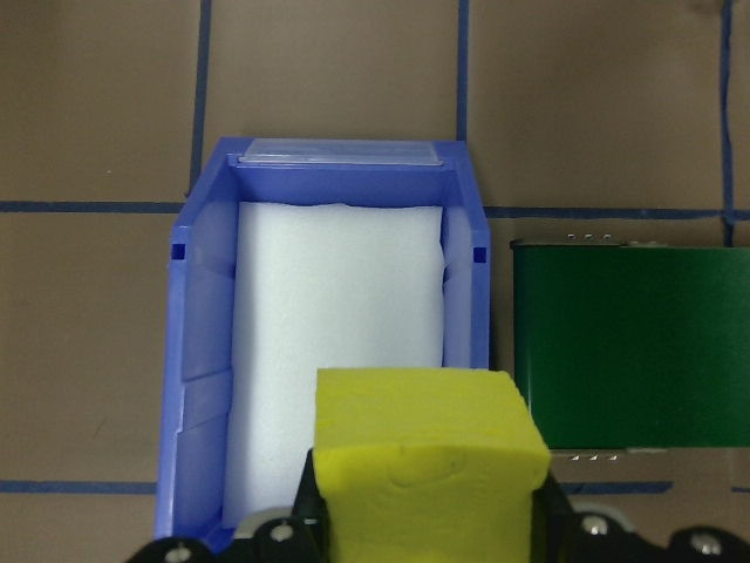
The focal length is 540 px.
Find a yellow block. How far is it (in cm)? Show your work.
Pixel: (430, 458)
Opposite edges: (314, 465), (549, 465)
Apparent size = 549 - 314 = 235 px
Real size ≈ 5.6 cm
Depth = focal length · real size / apparent size = 540 · 5.6 / 235 = 12.9 cm
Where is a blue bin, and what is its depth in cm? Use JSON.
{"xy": [373, 173], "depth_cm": 42.1}
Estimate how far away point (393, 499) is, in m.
0.13
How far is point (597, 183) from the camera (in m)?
0.49
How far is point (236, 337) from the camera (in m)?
0.44
